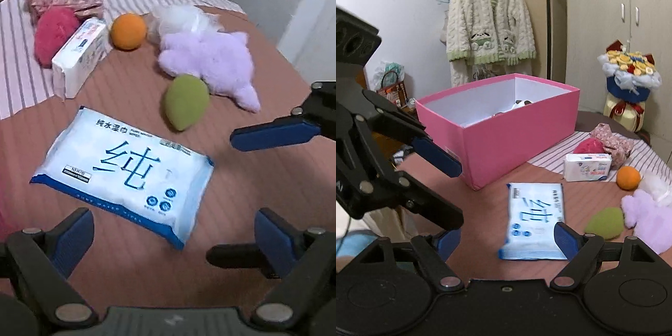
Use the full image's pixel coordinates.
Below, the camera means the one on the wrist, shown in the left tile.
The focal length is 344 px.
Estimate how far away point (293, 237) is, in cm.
11.1
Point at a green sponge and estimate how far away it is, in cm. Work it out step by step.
Pixel: (186, 101)
Edge pixels: (167, 123), (201, 80)
Size in pixels = sqrt((201 - 167)^2 + (123 - 80)^2) = 55 px
Real size ≈ 5.1 cm
Depth = focal length * real size / size in pixels = 344 * 5.1 / 55 = 31.9 cm
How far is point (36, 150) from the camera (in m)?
0.266
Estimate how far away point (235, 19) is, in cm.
50.5
